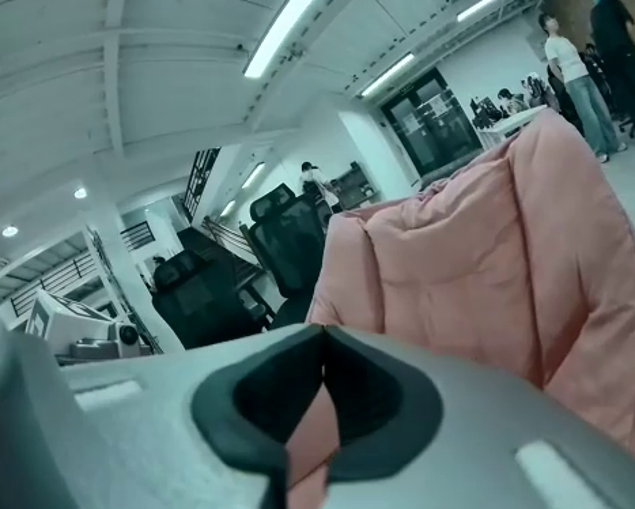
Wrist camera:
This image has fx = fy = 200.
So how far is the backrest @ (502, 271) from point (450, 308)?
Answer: 131 millimetres
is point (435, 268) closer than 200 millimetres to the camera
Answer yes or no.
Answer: no
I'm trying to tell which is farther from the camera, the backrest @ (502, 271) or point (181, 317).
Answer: point (181, 317)
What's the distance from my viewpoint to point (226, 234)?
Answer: 5435 millimetres
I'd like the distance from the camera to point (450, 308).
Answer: 389 millimetres
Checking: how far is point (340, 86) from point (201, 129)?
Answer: 2745 millimetres
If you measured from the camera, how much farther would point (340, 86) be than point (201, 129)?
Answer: 699 millimetres
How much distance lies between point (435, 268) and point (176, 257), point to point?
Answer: 1448 millimetres
